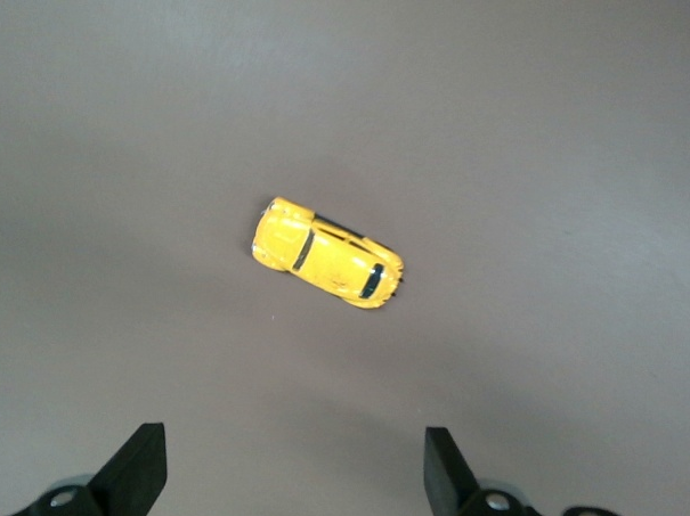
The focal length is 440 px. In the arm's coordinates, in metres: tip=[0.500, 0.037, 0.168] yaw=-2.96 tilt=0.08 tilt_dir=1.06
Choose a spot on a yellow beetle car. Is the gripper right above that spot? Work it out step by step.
Yellow beetle car: at (298, 242)
Where the gripper would land: (321, 315)
Error right in the picture ≈ -0.014 m
Error up in the picture ≈ 0.058 m
Picture right, in the arm's axes = (cos(yaw), sin(yaw)) = (cos(-2.96), sin(-2.96)) = (-0.984, -0.181)
Picture up, in the arm's axes = (-sin(yaw), cos(yaw)) = (0.181, -0.984)
Move = error right · picture right + error up · picture up = -0.014 · (-0.984, -0.181) + 0.058 · (0.181, -0.984) = (0.024, -0.055) m
Goal = tip + move = (0.500, 0.037) + (0.024, -0.055) = (0.524, -0.018) m
Distance to move = √(0.024² + (-0.055)²) = 0.060 m
Lined up (within 0.02 m)? 0.060 ≥ 0.02, so no
